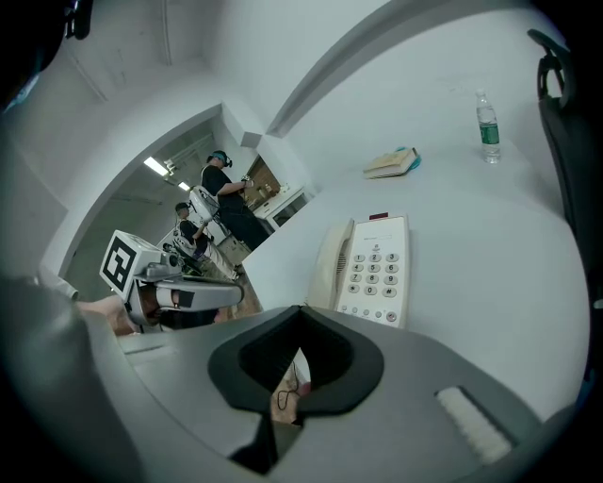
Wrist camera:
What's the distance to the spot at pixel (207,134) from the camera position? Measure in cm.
261.1 cm

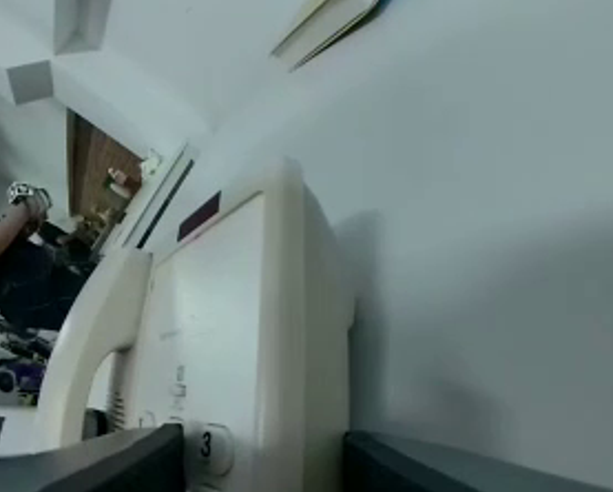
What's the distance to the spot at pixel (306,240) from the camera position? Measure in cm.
10.6 cm

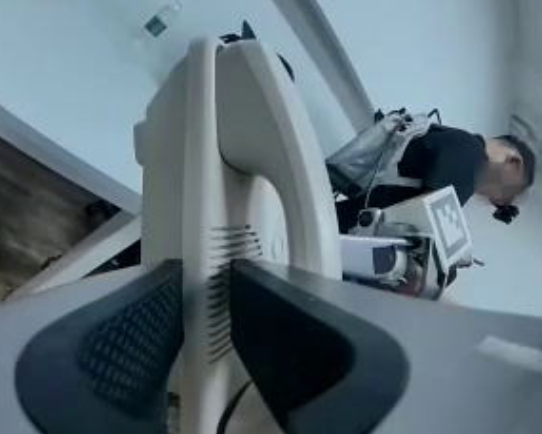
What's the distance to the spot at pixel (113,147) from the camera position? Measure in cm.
41.9 cm

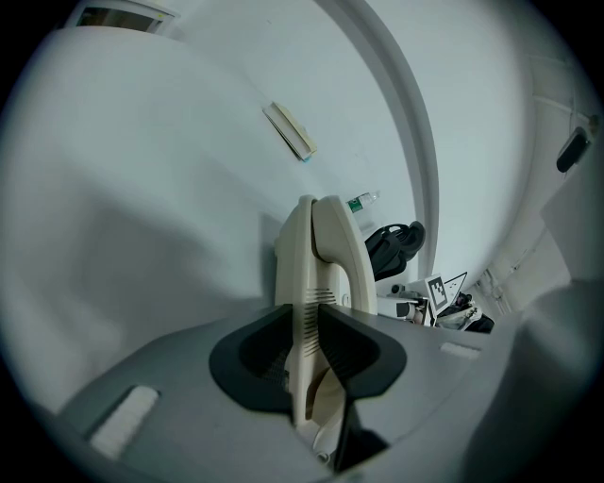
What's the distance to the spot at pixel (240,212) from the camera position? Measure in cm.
15.8 cm

